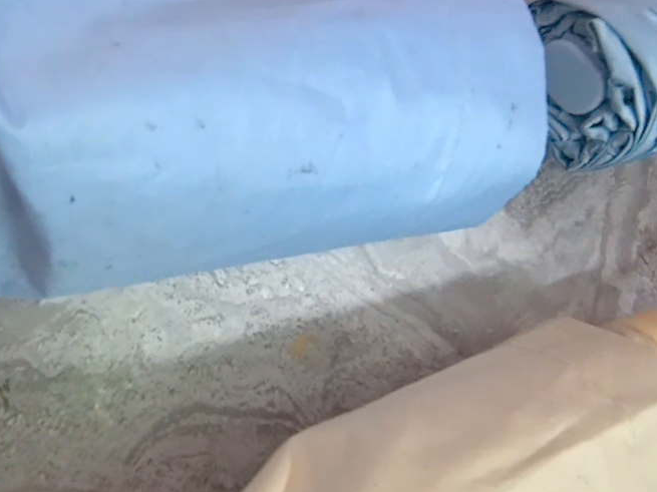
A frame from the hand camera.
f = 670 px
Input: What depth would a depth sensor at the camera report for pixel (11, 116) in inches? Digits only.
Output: 3.3
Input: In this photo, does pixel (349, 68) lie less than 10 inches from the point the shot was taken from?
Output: Yes.
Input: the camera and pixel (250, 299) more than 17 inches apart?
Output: No.
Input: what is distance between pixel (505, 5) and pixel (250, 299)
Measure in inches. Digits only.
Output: 3.7
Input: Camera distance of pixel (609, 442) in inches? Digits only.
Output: 6.2
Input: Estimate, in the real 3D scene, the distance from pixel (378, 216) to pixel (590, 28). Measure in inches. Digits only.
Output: 3.8
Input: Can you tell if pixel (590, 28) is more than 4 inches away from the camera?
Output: Yes.
